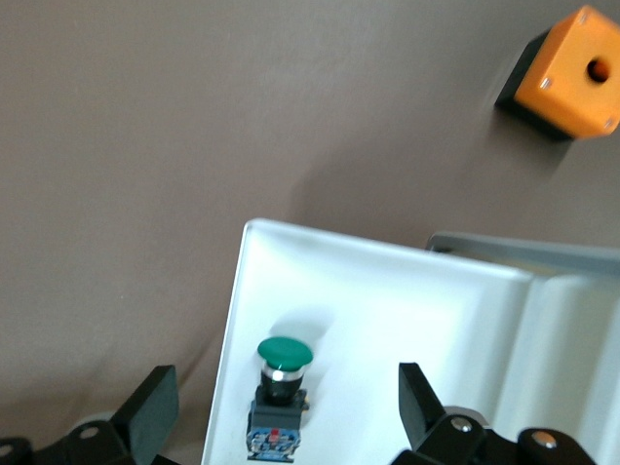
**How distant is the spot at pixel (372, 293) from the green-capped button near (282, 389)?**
9.7 cm

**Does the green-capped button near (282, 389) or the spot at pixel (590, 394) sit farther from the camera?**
the green-capped button near (282, 389)

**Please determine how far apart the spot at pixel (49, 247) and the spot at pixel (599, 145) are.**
53.3 cm

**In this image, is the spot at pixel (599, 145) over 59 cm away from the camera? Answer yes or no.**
no

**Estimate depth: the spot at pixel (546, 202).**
37.3 cm

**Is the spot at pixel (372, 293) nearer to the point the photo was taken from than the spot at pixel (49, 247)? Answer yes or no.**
yes

